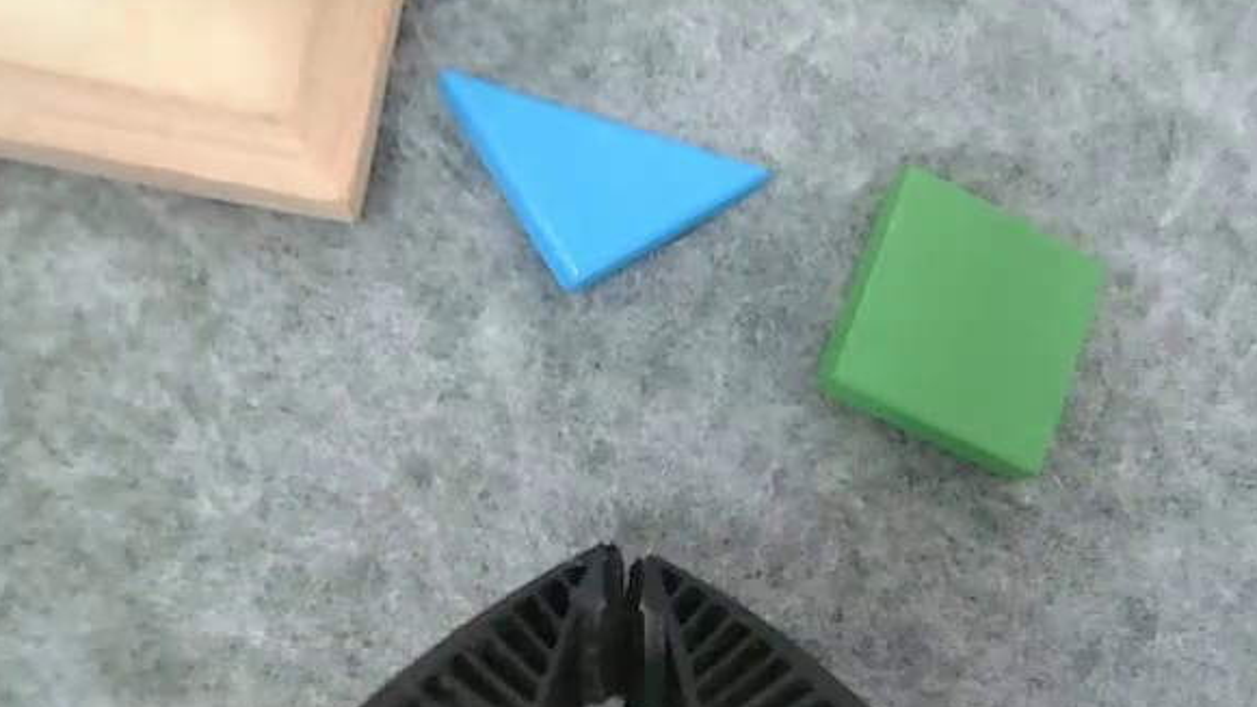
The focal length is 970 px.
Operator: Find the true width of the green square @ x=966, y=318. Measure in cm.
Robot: 3.6 cm
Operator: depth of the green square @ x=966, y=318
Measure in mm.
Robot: 143 mm
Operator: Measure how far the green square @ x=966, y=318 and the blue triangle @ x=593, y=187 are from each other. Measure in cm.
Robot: 5.7 cm
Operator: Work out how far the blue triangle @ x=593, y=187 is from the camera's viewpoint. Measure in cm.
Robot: 13.6 cm
